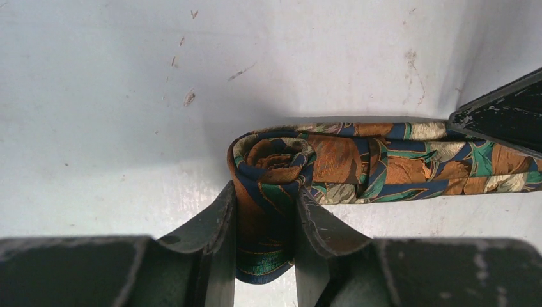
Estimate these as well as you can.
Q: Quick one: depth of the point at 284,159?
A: 14.1 cm or so.
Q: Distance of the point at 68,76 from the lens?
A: 13.5 cm or so.
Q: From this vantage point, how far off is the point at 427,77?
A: The point at 427,77 sits about 20.1 cm away.
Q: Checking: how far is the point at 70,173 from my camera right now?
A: Close to 14.9 cm.
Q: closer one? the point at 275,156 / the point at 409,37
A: It looks like the point at 275,156 is nearer.
